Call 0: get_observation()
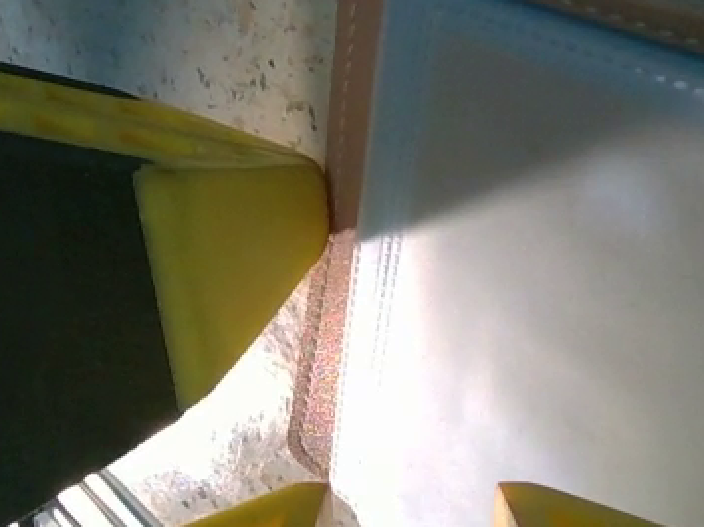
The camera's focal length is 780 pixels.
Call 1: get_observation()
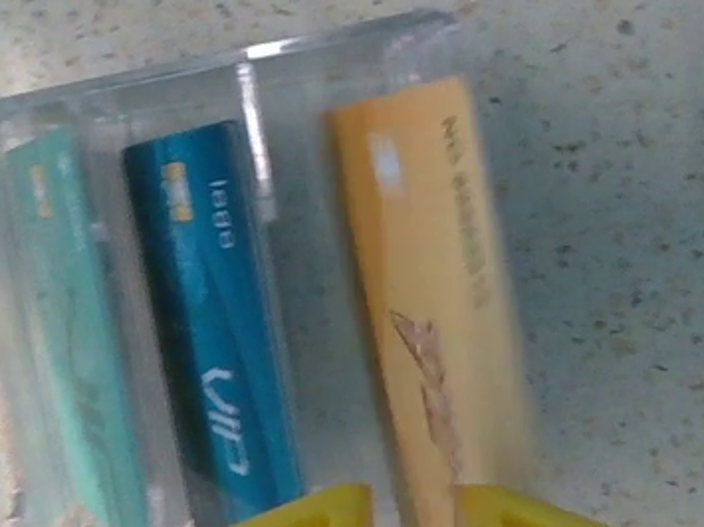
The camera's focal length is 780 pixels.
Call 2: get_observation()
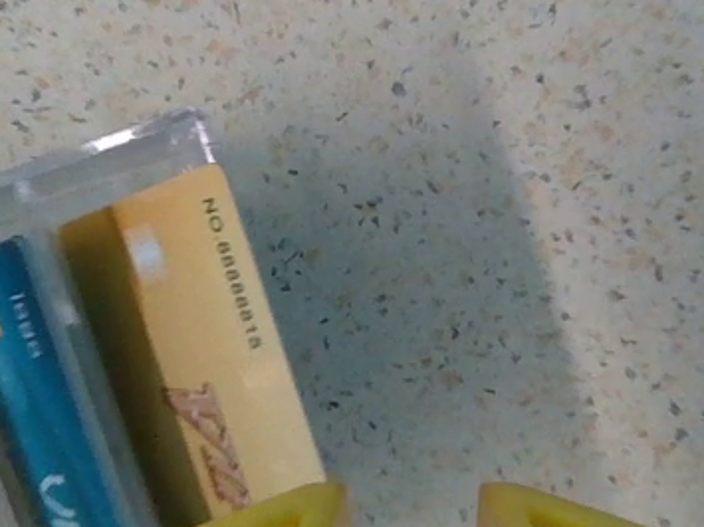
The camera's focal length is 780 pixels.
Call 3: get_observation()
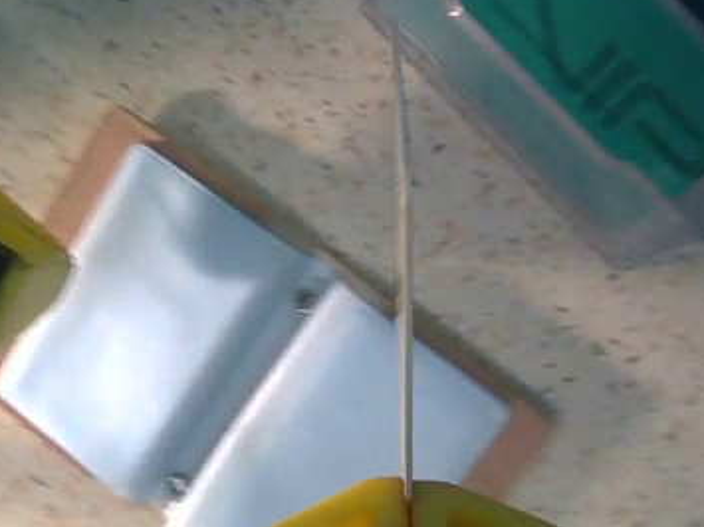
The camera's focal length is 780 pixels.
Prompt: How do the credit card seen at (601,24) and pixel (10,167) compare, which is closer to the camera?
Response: The credit card seen at (601,24).

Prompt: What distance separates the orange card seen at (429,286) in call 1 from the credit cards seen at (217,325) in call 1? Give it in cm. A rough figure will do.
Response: 4 cm.

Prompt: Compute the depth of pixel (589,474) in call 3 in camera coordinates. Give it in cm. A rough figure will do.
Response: 22 cm.

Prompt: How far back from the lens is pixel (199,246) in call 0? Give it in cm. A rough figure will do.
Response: 10 cm.

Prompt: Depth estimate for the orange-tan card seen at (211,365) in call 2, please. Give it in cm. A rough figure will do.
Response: 13 cm.

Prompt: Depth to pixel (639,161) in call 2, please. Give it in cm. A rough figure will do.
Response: 18 cm.

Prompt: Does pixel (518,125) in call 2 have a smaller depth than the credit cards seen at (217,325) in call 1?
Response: No.

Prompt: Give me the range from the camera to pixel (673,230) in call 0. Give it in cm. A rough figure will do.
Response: 8 cm.

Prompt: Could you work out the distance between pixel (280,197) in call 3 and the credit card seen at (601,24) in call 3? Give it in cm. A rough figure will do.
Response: 10 cm.

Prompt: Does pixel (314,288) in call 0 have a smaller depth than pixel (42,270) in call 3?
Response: Yes.

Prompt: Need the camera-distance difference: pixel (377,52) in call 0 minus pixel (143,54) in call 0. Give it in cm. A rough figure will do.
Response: -5 cm.

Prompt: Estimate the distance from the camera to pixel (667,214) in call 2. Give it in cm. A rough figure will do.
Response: 18 cm.

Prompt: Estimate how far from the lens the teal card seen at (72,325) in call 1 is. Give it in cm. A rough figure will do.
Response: 16 cm.

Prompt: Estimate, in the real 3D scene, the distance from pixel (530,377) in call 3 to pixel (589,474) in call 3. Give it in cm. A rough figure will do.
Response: 3 cm.

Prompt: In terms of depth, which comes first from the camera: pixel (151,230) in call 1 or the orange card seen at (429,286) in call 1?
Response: The orange card seen at (429,286) in call 1.

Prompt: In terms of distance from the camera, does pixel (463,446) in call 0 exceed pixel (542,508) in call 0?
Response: Yes.

